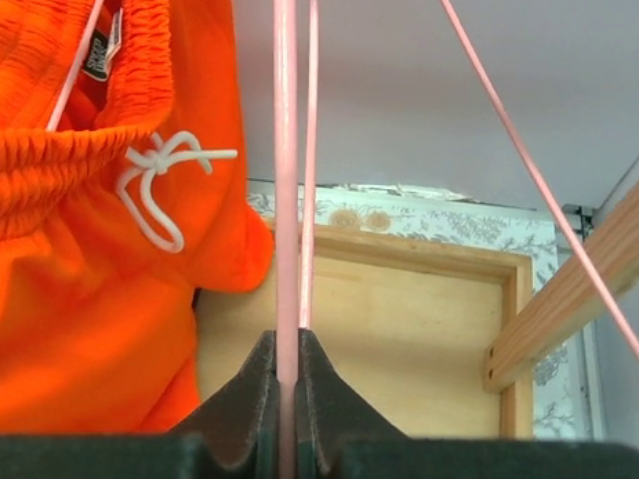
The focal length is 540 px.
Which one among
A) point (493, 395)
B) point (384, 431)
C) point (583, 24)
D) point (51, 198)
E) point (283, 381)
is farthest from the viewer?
point (493, 395)

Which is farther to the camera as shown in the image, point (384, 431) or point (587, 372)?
point (587, 372)

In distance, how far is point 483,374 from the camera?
22.25 inches

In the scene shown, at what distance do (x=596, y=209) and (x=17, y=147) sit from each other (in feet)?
2.204

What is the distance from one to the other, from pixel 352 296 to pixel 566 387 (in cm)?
24.4

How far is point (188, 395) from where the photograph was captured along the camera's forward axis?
49.6 cm

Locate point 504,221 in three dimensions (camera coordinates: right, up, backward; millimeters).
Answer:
(227, 21, -681)

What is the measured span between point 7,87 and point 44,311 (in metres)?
0.111

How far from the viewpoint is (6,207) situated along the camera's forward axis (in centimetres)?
20.6

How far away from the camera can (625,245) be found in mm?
322

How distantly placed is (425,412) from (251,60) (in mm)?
404

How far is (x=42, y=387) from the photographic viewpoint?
24.7 cm

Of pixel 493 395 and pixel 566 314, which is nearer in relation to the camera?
pixel 566 314

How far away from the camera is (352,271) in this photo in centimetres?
62.7

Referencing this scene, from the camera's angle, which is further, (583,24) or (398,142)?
(398,142)

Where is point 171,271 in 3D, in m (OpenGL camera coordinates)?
(-0.119, -0.026, -0.431)

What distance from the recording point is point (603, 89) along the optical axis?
54.6cm

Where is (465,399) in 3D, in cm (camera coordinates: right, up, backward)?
(15.0, -16.4, -55.2)

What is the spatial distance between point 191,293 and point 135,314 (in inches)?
4.47

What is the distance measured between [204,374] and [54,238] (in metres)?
0.339

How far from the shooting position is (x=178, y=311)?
446mm

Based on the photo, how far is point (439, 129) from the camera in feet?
2.044

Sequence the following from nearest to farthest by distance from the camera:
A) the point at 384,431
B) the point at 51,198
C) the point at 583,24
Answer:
1. the point at 384,431
2. the point at 51,198
3. the point at 583,24
